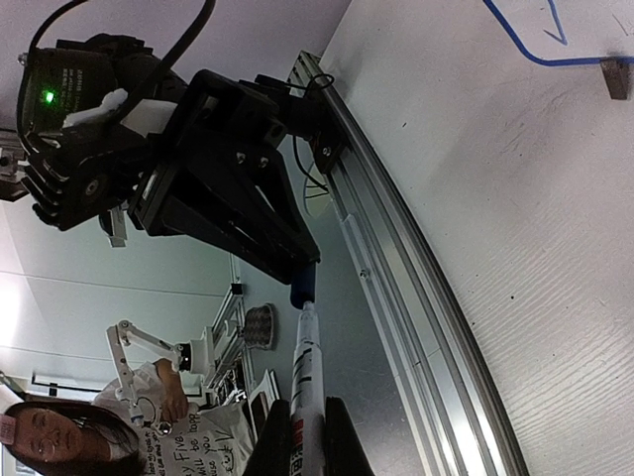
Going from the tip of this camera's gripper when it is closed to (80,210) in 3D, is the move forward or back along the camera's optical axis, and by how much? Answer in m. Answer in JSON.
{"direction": "forward", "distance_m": 0.020}

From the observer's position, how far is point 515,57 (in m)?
0.24

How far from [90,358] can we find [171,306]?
3.855ft

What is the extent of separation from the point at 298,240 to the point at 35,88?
0.568ft

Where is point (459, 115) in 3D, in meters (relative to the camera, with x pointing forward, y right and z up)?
(0.300, 0.147, 0.122)

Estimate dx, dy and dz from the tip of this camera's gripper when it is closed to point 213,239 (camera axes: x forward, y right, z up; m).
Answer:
(0.076, -0.051, 0.051)

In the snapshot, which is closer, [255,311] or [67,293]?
[255,311]

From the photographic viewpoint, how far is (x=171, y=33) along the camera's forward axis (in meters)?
0.52

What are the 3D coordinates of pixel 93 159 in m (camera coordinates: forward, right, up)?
(0.102, -0.077, 0.028)

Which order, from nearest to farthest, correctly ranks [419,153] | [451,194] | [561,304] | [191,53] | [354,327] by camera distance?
[561,304] → [451,194] → [419,153] → [354,327] → [191,53]

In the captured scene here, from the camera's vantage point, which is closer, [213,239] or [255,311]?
[213,239]

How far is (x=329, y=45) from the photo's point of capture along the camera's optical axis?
0.58m

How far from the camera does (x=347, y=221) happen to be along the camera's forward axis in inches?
17.26

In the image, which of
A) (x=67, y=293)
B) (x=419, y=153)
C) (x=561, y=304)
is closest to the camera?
(x=561, y=304)

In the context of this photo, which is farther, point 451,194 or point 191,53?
point 191,53

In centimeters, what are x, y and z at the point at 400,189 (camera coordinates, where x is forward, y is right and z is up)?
(37.2, 10.2, 5.6)

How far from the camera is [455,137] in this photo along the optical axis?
30.4 centimetres

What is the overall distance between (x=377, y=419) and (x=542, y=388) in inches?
7.61

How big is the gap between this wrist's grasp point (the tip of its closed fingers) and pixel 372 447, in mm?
310

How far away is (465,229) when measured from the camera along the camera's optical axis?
0.28 meters

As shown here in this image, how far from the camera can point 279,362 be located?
1.904 feet

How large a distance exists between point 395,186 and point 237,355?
641mm

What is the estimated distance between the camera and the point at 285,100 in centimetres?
47.5

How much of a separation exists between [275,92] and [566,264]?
1.363 ft

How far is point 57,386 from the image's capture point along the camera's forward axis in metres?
2.61

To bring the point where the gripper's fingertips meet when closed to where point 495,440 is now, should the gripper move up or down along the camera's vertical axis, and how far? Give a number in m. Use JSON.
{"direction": "down", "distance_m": 0.108}

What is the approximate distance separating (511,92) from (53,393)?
392.6cm
